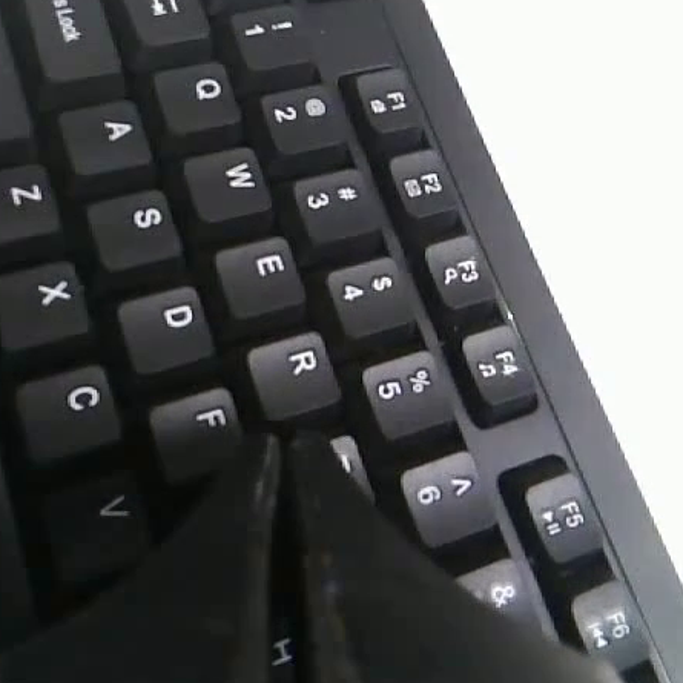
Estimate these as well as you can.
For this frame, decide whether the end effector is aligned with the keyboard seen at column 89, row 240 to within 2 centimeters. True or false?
False.
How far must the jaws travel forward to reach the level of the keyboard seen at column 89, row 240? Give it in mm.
30 millimeters.
